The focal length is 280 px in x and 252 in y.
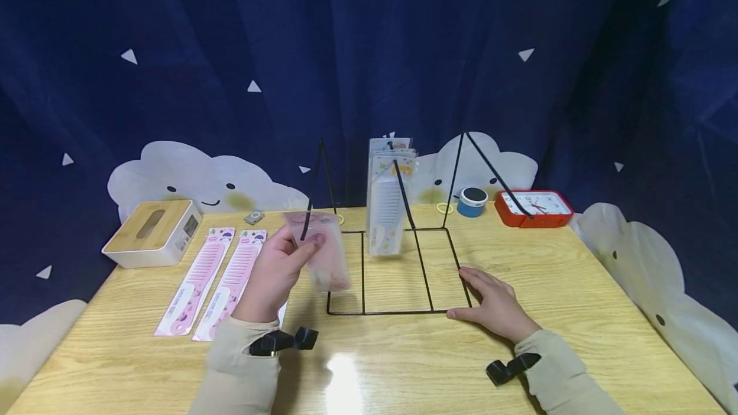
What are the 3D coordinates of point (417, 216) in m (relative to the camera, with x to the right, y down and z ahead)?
(0.118, 0.024, 0.686)

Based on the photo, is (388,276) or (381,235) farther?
(388,276)

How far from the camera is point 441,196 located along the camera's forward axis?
696mm

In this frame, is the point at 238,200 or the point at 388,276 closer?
the point at 388,276

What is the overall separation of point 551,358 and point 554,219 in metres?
0.367

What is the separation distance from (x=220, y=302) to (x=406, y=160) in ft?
1.424

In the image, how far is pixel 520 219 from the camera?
2.093 ft

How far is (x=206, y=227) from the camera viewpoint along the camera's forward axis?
26.21 inches

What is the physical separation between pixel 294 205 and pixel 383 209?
31.8 cm

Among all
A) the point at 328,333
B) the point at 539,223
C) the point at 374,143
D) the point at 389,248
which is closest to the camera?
the point at 374,143

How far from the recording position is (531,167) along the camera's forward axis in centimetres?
63.5

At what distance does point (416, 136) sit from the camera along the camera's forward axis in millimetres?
567

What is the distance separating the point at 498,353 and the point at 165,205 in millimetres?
736

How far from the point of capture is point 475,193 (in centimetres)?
64.6

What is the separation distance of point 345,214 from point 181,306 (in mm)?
380

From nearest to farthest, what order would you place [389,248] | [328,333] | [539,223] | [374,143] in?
[374,143]
[328,333]
[389,248]
[539,223]

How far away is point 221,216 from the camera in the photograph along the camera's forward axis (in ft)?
2.291

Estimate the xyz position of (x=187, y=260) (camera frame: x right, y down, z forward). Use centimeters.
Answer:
(-38.1, 12.4, 59.5)

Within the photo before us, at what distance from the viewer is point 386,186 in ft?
1.379

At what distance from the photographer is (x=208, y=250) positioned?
61.0 centimetres

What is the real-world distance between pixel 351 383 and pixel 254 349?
17.4cm

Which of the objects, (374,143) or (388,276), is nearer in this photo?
(374,143)

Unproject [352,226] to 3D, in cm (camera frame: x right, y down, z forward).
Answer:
(-3.8, 5.0, 66.4)
